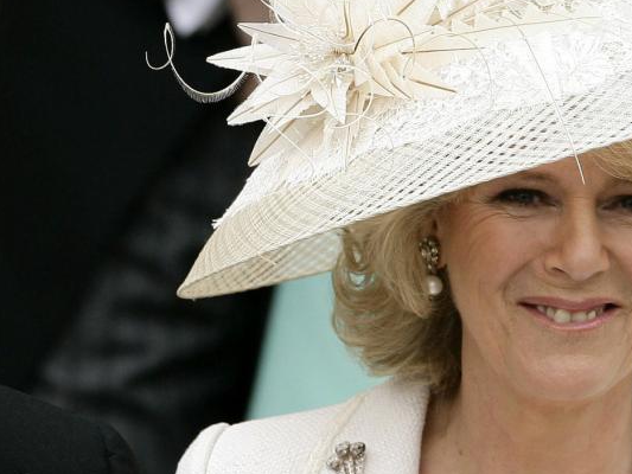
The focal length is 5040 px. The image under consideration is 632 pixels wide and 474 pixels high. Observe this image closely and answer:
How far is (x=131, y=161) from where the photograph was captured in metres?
7.67

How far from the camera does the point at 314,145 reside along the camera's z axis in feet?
18.6

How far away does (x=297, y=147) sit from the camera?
569 cm

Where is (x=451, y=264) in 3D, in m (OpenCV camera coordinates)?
(0.16, 0.03, 5.80)

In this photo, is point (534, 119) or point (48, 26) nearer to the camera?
point (534, 119)

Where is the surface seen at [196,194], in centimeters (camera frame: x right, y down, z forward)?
(-18, -6, 774)

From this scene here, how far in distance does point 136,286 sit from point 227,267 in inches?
75.8

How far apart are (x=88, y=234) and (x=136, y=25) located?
0.34m

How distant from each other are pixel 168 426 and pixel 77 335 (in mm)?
198

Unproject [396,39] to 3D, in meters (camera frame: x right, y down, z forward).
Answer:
(0.09, -0.22, 5.53)

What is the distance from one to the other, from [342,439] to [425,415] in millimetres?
140

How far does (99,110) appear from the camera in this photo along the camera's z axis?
7727 millimetres

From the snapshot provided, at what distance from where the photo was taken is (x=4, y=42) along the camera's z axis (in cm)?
799

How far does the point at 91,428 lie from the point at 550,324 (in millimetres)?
750

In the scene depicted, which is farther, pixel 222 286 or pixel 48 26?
pixel 48 26

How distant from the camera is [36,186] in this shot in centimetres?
783

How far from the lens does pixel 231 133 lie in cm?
775

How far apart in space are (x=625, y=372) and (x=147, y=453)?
211 cm

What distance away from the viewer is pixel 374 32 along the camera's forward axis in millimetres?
5525

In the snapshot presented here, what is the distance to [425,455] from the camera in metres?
6.08
